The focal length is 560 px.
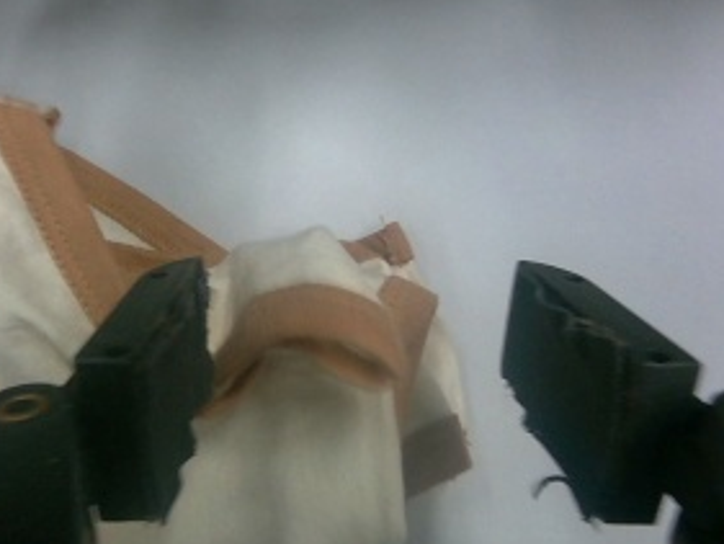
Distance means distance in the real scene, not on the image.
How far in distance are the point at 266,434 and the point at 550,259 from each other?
9.3cm

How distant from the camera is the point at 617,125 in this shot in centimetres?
17.5

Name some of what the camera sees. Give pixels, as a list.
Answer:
- tan strap [328, 328]

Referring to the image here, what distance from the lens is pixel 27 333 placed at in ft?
0.425

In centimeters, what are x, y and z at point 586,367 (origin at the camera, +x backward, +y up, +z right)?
(-8.1, -1.3, 3.1)

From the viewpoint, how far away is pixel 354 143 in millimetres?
171

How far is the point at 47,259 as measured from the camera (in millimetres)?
140

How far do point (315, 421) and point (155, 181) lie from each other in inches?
3.76

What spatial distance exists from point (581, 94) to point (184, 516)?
16.1cm

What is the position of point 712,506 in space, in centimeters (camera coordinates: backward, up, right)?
(-6.2, -2.5, 3.6)

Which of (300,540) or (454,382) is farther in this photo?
(454,382)

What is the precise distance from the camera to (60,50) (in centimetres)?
18.2

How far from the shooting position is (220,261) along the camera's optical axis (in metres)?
0.154

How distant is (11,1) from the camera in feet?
0.620

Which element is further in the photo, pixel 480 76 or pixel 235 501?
pixel 480 76

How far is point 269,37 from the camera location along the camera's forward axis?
0.184 m

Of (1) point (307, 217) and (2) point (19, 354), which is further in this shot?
(1) point (307, 217)

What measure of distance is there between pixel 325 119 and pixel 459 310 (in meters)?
0.071
